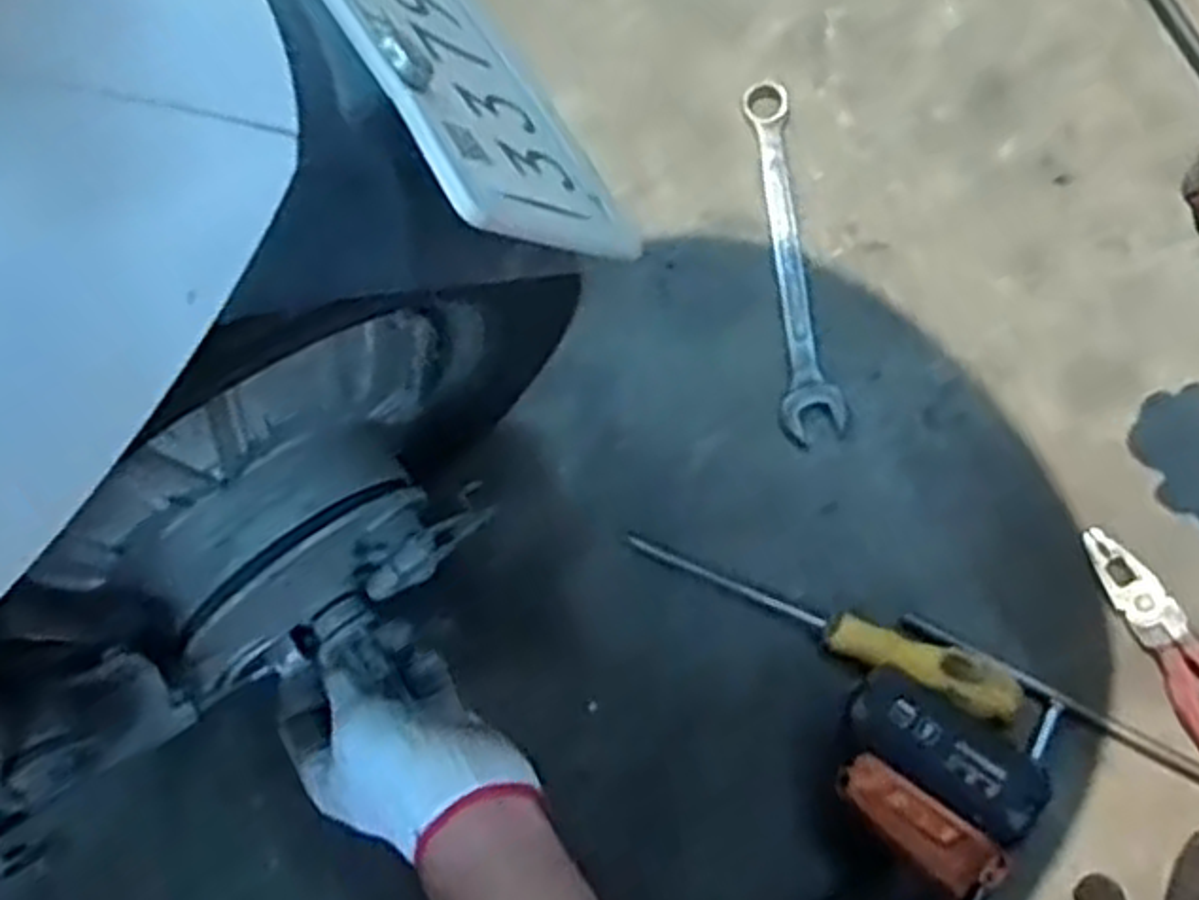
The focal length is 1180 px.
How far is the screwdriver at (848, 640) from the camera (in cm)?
68.5
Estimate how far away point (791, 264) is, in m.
0.785
